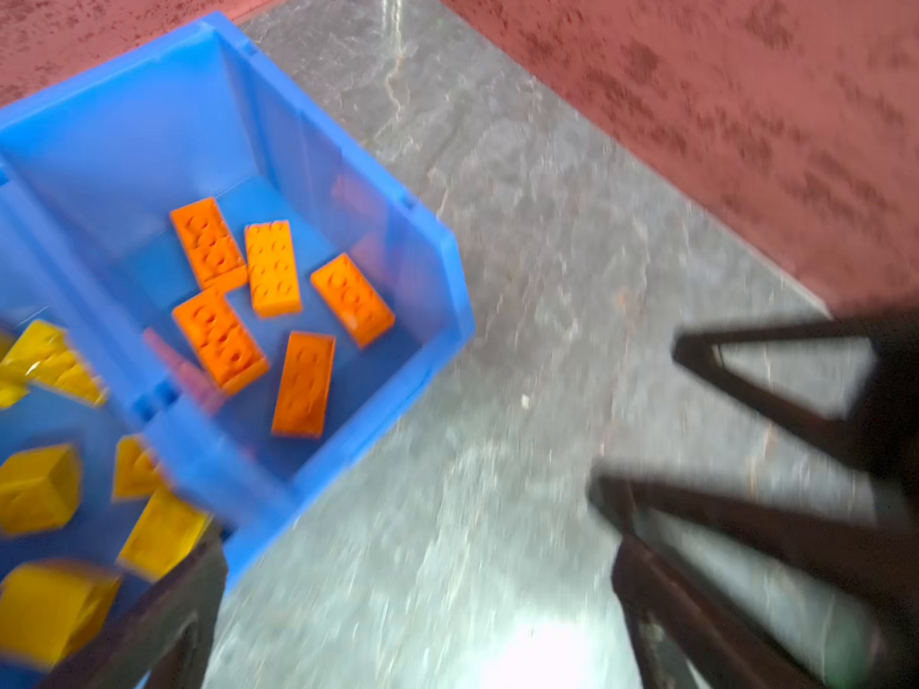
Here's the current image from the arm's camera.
Suppose the yellow cube at <27, 500> and the orange brick at <359, 307> trade spots. Would the yellow cube at <27, 500> then be the one farther left in the image?
no
If you sort the orange brick at <359, 307> and the yellow cube at <27, 500> by negative x ascending, which is at index 0, the yellow cube at <27, 500> or the orange brick at <359, 307>?
the orange brick
